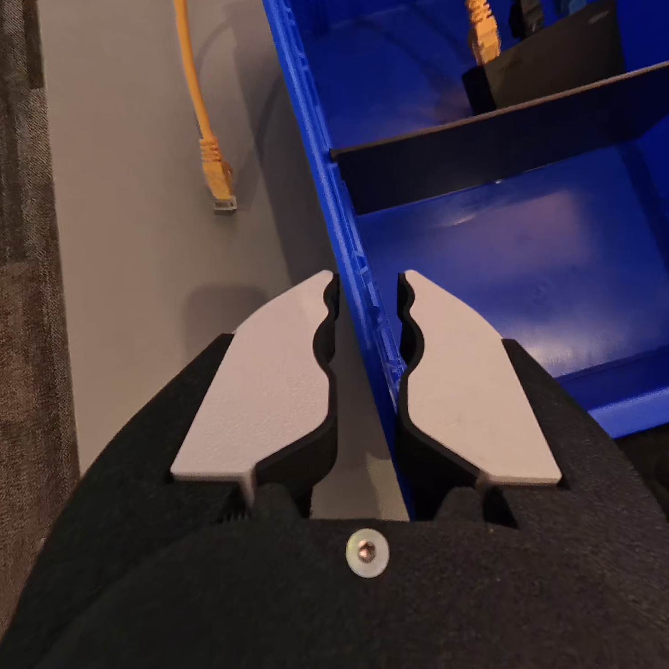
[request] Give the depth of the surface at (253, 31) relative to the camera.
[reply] approximately 23.2 centimeters
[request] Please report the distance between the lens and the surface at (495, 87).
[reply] approximately 17.3 centimeters
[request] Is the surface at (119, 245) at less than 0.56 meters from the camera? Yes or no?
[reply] yes
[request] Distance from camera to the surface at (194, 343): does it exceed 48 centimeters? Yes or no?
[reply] no
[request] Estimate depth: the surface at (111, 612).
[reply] approximately 5.0 centimeters
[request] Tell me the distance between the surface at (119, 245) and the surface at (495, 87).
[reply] approximately 24.0 centimeters
